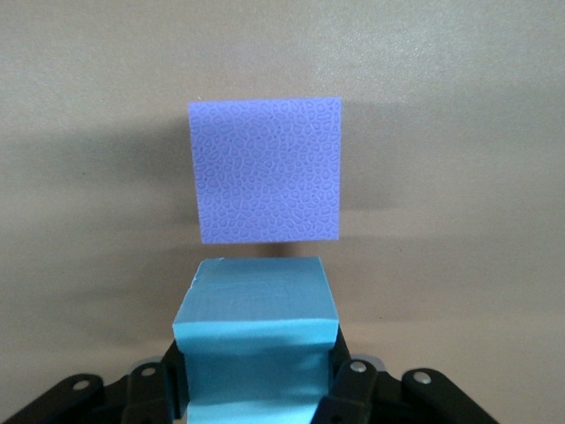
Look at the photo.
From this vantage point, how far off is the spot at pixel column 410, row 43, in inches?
Maybe 7.1 inches.
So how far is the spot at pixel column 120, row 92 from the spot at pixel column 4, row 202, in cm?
That's roughly 10.3 centimeters.
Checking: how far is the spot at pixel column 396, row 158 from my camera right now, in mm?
The camera is 200 millimeters from the spot at pixel column 396, row 158.
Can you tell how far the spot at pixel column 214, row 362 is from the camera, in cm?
It's about 12.8 centimeters away.
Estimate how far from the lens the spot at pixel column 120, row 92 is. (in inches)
Its depth is about 7.4 inches.
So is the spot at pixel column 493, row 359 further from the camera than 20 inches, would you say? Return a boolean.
false
